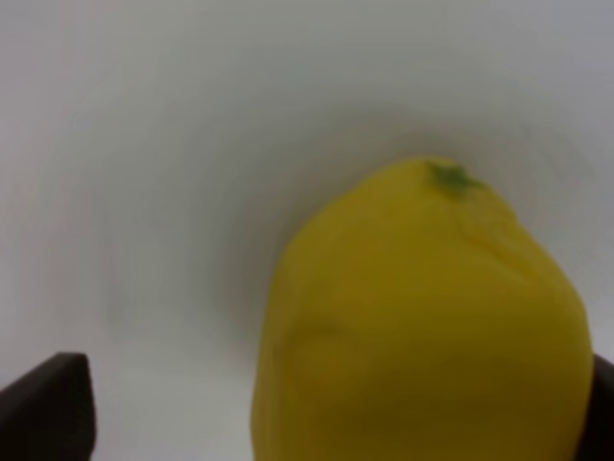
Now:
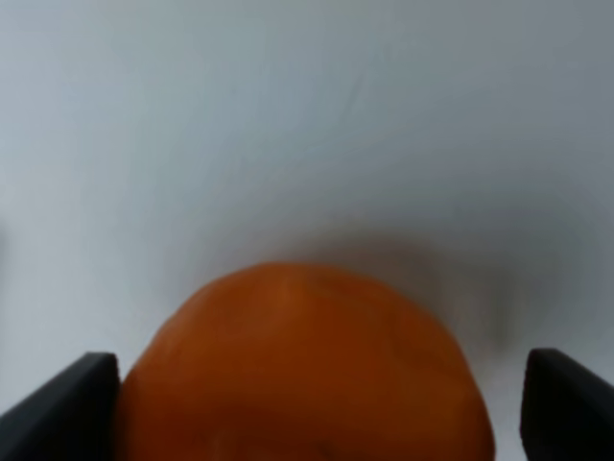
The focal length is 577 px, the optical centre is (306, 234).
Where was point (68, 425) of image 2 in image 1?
on the gripper
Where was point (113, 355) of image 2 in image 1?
on the gripper
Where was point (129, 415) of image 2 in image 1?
on the gripper
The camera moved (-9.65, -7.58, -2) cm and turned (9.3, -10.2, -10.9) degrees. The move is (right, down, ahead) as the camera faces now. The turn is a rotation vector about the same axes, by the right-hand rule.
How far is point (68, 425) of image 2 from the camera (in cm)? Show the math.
In image 1: it moves with the camera, so can't triangulate
Depth by eye ≈ 9.2 cm
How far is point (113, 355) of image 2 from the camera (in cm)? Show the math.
In image 1: it moves with the camera, so can't triangulate
Depth by eye ≈ 11.5 cm
